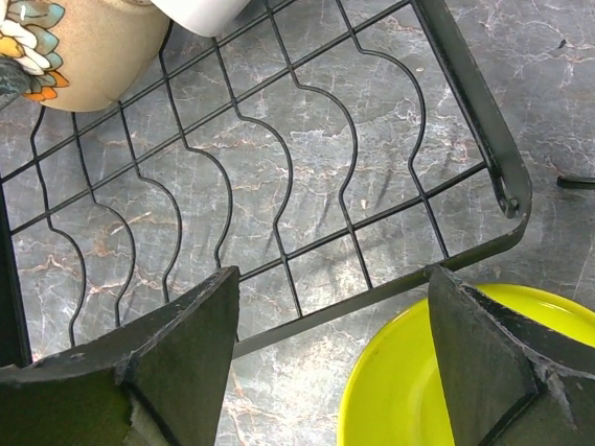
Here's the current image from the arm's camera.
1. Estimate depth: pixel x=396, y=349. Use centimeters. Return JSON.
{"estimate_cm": 17.7}
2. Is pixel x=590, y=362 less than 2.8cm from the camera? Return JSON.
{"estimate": false}
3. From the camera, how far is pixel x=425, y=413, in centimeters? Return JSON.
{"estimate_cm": 19.5}
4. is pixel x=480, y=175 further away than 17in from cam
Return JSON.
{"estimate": false}
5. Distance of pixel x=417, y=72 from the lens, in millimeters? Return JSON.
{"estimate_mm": 227}
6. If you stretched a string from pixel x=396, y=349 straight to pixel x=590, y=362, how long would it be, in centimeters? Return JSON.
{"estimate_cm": 11.4}
